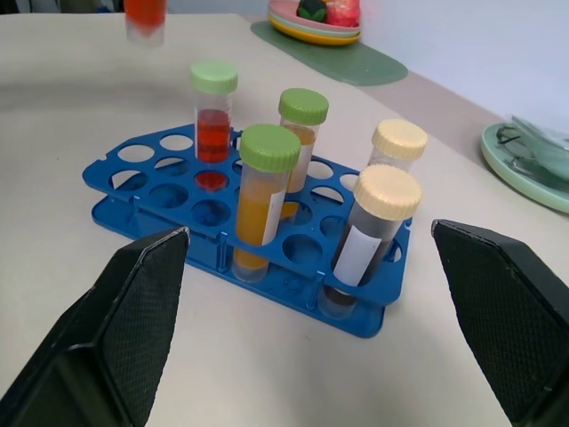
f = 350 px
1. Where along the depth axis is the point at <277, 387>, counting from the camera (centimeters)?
20.6
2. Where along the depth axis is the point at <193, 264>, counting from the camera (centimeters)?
25.6
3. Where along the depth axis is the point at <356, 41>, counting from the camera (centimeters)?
73.2
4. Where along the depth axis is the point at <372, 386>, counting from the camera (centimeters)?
21.6
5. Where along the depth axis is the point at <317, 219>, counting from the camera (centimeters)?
25.5
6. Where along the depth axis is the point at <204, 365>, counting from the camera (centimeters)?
20.9
